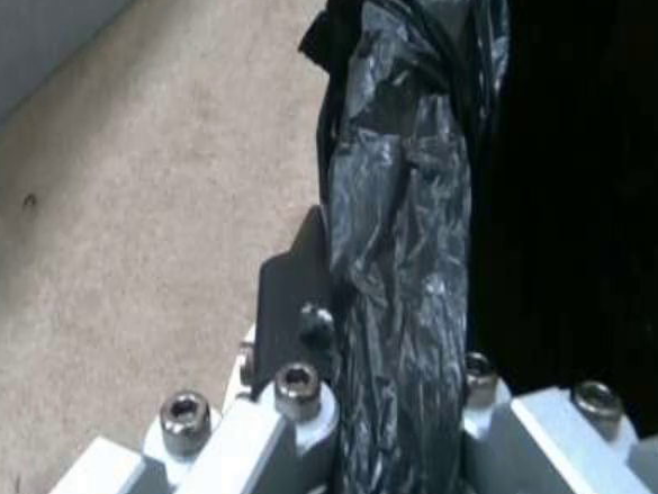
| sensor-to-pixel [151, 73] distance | 648 millimeters |
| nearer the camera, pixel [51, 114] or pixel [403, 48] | pixel [403, 48] |
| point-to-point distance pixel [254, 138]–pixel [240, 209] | 72 millimeters |
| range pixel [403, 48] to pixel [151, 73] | 583 millimeters |
